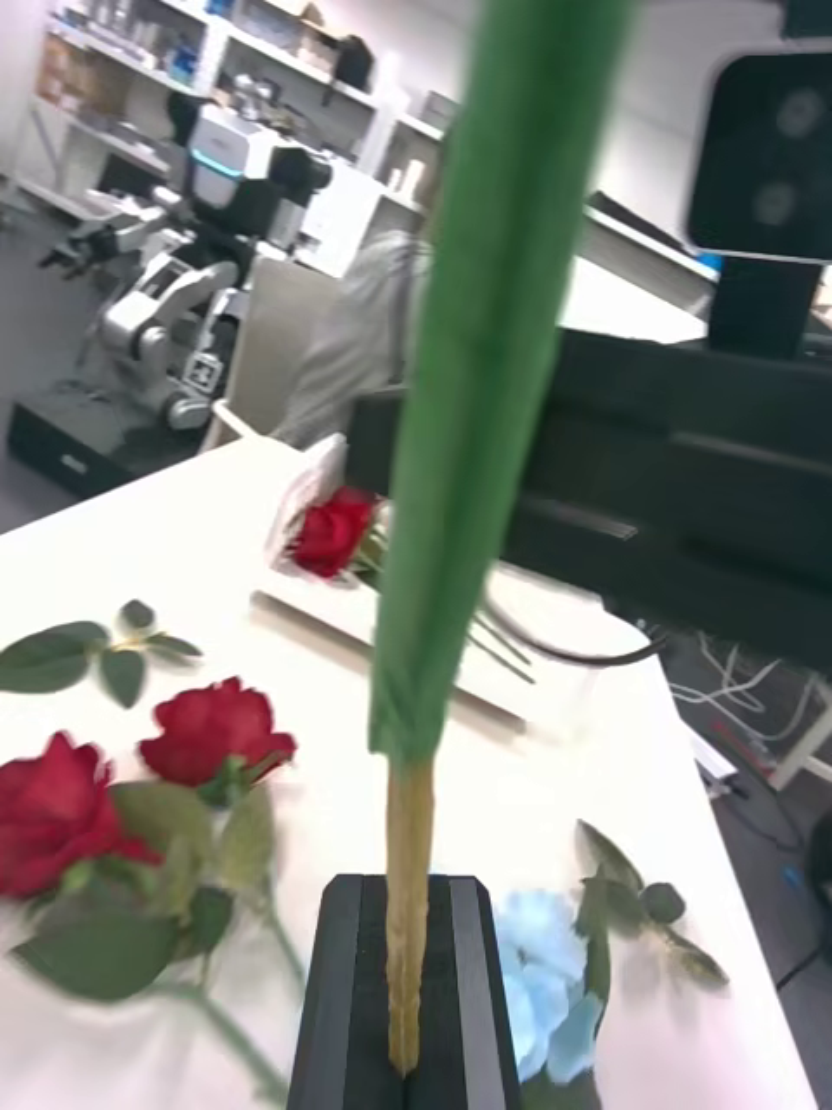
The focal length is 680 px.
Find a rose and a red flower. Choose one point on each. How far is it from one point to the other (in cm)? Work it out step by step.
Rose: pixel (330, 538), depth ≈ 72.7 cm
Red flower: pixel (195, 737), depth ≈ 40.6 cm
Gap in the image plane ≈ 13.5 cm
Depth gap = 72.7 - 40.6 = 32.1 cm
Distance = √(gap in the image plane² + depth gap²) = √(13.5² + 32.1²) = 34.8 cm
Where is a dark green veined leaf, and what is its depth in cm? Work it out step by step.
Location: (104, 958)
Edges: (95, 916), (95, 999)
Span in pixels = 999 - 916 = 83 px
True span ≈ 3.6 cm
Distance from the camera = focal length · true span / span in pixels = 680 · 3.6 / 83 = 29.5 cm
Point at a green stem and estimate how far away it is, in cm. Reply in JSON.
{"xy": [269, 1084], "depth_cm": 31.1}
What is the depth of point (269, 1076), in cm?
31.4
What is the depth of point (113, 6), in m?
4.873
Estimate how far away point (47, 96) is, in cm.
479.3
